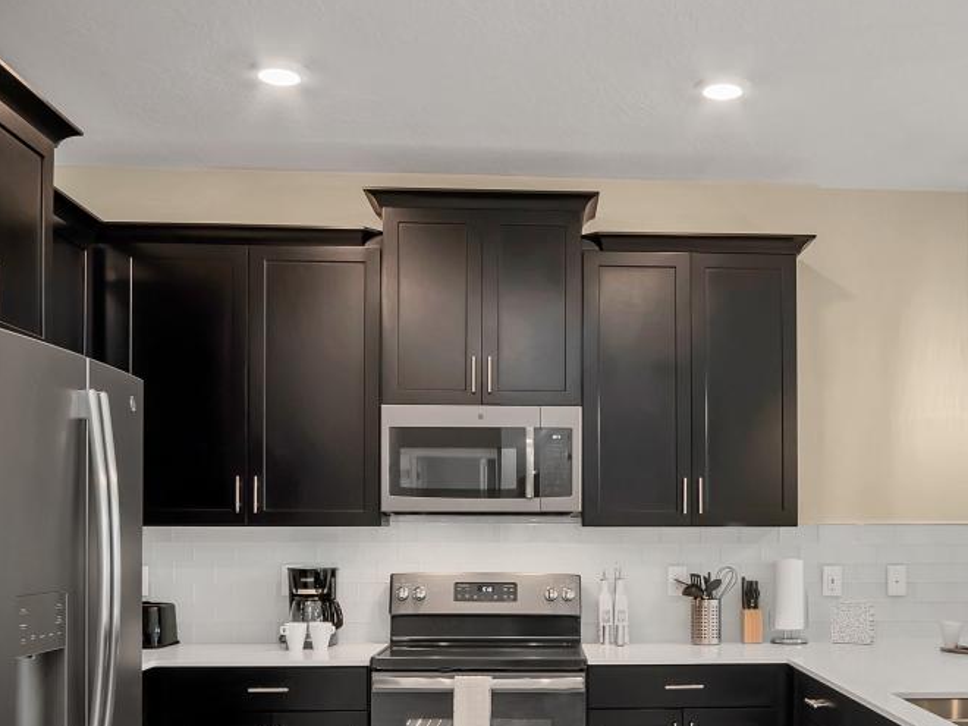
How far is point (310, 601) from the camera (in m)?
4.984
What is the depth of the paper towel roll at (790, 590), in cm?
506.2
